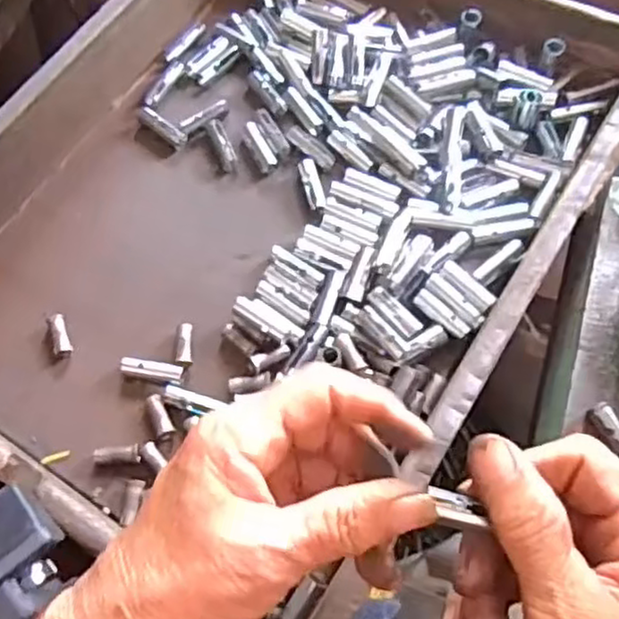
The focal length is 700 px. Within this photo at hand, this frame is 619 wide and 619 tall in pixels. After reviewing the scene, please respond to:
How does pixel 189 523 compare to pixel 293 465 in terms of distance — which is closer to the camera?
pixel 189 523

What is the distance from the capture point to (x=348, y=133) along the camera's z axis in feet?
1.583

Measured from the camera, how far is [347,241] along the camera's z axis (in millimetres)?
449

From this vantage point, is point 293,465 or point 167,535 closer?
point 167,535

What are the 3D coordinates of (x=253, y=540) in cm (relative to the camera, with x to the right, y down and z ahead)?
(-1.9, 7.9, 23.9)

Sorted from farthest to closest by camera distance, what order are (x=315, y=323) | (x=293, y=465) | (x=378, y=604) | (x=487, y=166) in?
(x=487, y=166) > (x=315, y=323) > (x=378, y=604) > (x=293, y=465)

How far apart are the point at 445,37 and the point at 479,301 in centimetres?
20.0

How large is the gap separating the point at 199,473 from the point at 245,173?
0.914 feet

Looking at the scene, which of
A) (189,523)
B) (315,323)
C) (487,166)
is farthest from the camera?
(487,166)

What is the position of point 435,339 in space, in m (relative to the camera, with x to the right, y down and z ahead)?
(0.072, 0.017, 0.419)

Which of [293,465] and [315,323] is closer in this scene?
[293,465]

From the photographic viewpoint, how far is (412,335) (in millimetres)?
424

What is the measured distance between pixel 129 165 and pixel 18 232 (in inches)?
3.46

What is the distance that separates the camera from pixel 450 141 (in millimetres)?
469

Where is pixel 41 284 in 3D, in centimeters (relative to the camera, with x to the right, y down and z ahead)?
(-17.3, -1.6, 44.1)

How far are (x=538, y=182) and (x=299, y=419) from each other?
28.3 centimetres

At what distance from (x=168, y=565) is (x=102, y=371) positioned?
0.208 meters

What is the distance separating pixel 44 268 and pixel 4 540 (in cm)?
24.1

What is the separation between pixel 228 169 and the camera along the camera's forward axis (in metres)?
0.478

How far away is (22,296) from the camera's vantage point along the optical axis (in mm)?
436

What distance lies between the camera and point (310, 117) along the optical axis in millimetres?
491

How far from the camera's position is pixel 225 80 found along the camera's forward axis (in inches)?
19.85

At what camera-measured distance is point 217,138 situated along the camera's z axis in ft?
1.593
